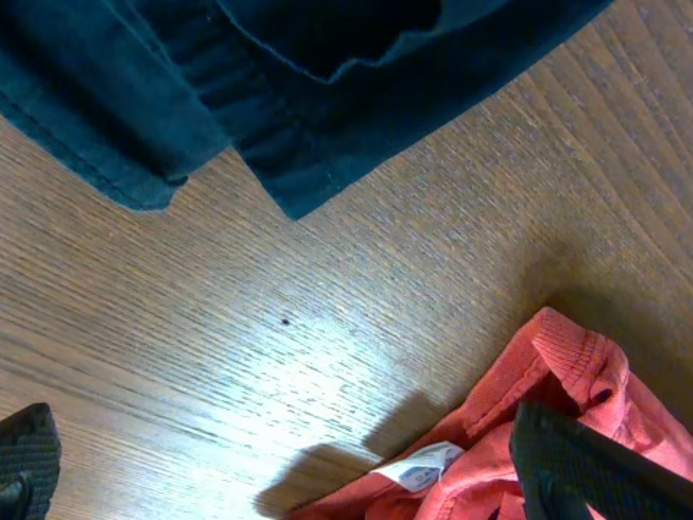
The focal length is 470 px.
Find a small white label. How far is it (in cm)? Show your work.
Pixel: (413, 471)
Edges: (396, 480), (463, 449)
Apparent span = √((463 - 396)² + (480 - 449)²) = 74 px
Physical span ≈ 3.3 cm
Distance = focal length · physical span / apparent span = 470 · 3.3 / 74 = 21.0 cm
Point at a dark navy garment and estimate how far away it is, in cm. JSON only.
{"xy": [140, 84], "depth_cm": 9.0}
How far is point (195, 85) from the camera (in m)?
0.083
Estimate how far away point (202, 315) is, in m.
0.157
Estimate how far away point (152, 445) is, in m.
0.184
